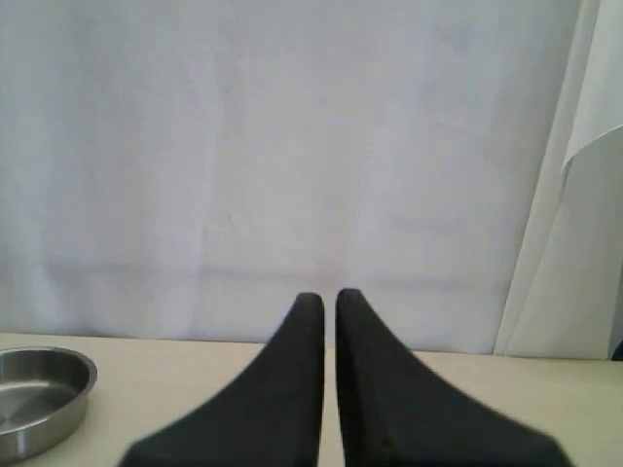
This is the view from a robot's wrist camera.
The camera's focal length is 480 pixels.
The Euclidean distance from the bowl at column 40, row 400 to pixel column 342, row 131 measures 503 mm.
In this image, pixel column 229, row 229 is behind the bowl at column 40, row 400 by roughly 139 mm.
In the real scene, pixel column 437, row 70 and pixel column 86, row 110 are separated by 485 mm, point to point.
